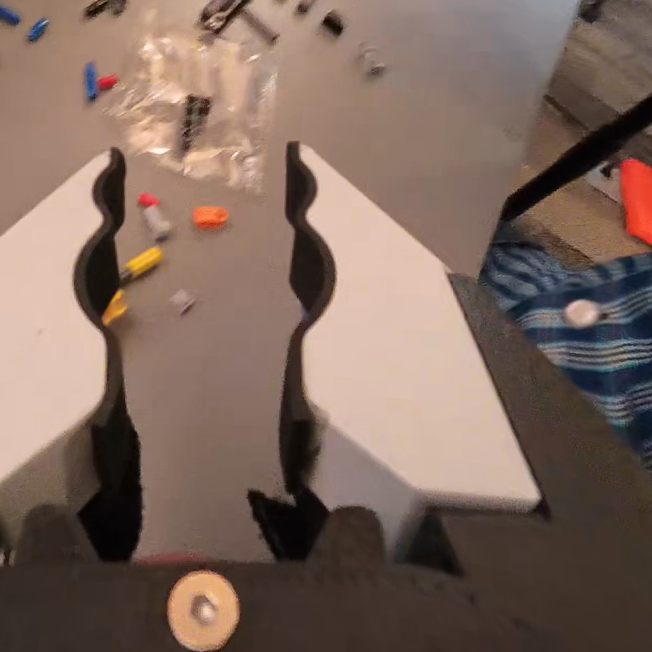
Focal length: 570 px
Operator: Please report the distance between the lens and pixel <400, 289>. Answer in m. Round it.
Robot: 0.09
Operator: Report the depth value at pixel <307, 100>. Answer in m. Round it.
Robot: 0.34
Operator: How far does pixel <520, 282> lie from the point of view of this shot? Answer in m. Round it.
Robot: 0.41
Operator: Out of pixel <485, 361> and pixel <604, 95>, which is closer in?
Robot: pixel <485, 361>
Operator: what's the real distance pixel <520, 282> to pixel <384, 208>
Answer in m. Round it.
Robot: 0.12
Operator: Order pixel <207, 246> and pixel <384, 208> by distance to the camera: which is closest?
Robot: pixel <207, 246>
